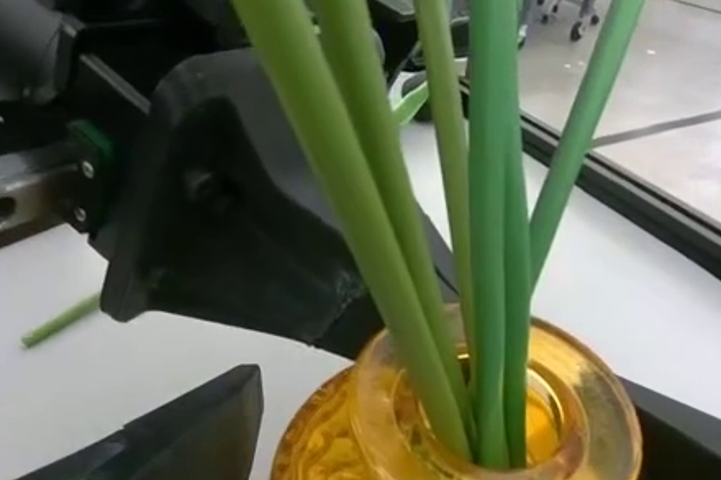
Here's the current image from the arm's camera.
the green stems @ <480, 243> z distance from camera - 2.8 inches.
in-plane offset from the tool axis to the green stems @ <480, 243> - 0.1 inches to the right, 1.5 inches up.
